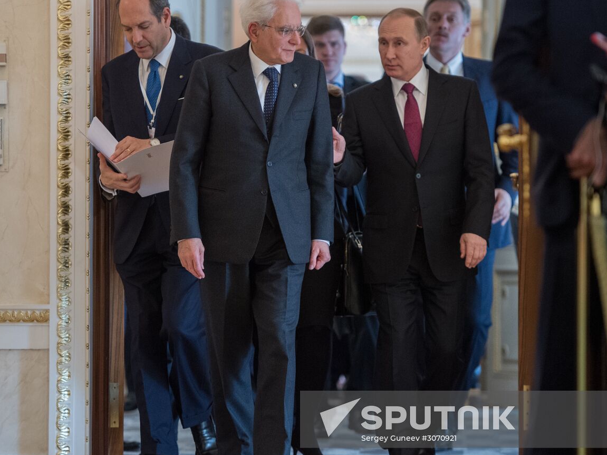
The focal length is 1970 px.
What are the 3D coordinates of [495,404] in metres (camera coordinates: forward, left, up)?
(11.13, -1.08, -1.00)

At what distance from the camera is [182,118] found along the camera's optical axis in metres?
7.13

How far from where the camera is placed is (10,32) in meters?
8.11

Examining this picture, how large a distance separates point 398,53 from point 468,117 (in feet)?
1.24

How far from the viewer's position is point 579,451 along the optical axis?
4068 mm

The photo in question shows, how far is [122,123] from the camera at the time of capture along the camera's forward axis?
26.1ft

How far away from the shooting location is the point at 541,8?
417 centimetres

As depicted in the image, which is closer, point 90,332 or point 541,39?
point 541,39

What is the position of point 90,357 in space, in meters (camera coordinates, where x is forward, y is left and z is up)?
(8.03, 0.87, -0.53)

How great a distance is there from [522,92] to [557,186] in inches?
8.2

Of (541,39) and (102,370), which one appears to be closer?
(541,39)

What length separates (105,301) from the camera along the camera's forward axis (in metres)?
8.13

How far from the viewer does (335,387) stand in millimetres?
10921

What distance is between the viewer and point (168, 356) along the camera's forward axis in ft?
29.3

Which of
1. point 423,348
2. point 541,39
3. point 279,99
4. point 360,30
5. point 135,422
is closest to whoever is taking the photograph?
point 541,39

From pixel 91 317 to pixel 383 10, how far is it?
42.0 ft

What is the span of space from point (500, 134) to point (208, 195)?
209 centimetres

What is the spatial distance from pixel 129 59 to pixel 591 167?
14.4 ft

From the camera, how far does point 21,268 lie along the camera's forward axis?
8.11 m

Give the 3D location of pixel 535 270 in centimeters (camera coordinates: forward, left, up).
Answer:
(549, -64, -12)

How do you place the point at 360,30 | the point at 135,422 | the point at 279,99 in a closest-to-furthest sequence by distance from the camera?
the point at 279,99 < the point at 135,422 < the point at 360,30

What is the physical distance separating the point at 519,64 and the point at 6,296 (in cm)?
437
